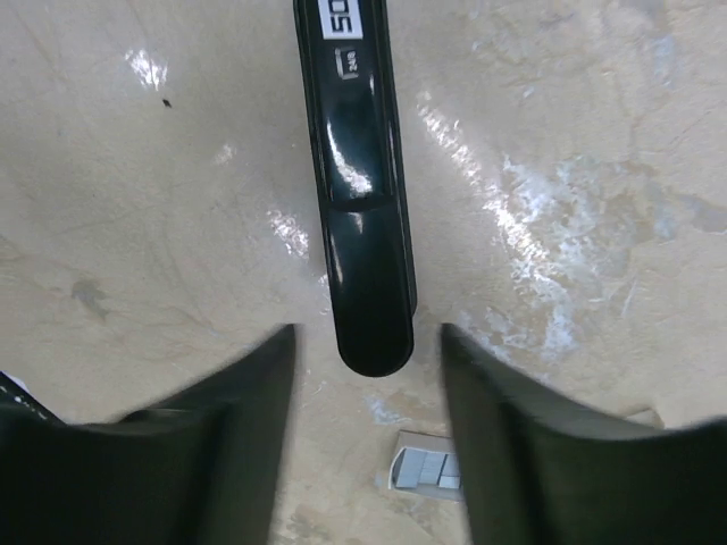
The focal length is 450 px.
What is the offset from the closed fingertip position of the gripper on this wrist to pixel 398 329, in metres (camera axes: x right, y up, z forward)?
(0.011, -0.001, 0.017)

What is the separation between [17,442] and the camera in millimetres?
34

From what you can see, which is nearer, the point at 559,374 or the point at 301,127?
the point at 301,127

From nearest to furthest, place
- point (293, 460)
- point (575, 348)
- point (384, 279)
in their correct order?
point (384, 279)
point (575, 348)
point (293, 460)

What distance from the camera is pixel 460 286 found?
221 mm

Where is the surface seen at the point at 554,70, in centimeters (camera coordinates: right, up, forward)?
(7.9, 9.0, 19.1)

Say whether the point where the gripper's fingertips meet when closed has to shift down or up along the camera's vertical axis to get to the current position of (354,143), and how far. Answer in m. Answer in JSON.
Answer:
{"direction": "up", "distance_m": 0.064}

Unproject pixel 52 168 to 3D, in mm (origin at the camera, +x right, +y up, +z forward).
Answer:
(-146, 51, 202)

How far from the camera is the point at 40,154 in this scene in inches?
7.88

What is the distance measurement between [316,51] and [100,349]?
0.187 meters

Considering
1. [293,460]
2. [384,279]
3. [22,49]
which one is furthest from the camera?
[293,460]

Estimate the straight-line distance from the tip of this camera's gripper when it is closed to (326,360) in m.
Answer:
0.091

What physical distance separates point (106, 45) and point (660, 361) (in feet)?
1.002

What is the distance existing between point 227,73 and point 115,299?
123mm

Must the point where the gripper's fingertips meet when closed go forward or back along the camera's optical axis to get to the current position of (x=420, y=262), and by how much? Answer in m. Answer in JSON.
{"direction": "forward", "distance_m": 0.068}

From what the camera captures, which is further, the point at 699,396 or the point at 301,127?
the point at 699,396

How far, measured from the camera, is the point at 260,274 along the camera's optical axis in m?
0.219

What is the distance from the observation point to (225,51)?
188 millimetres

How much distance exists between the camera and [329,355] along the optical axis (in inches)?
9.17

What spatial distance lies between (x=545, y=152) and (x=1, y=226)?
0.257 meters

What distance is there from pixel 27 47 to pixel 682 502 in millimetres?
256

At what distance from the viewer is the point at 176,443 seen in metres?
0.054

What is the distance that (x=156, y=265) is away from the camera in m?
0.217

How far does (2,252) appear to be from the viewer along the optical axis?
0.214 meters

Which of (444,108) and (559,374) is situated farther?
(559,374)

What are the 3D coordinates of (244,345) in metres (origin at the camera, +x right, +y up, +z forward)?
(-0.066, -0.034, 0.231)
